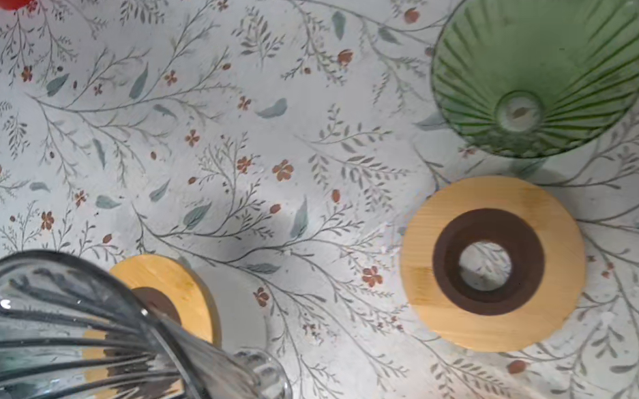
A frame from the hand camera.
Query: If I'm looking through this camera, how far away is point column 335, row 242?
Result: about 0.344 m
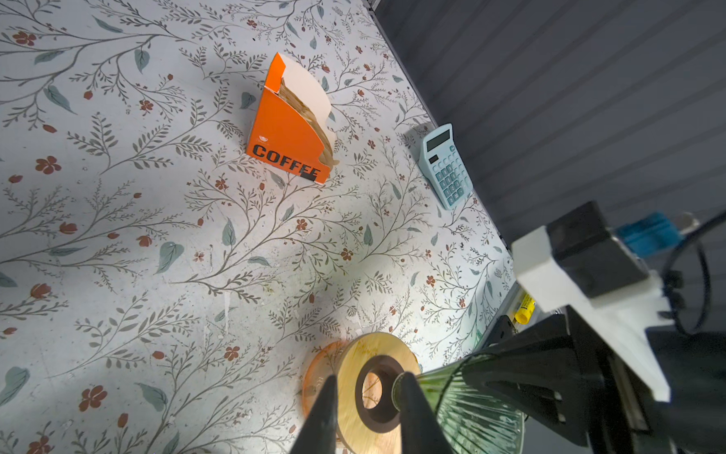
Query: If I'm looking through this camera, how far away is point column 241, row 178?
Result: about 0.357 m
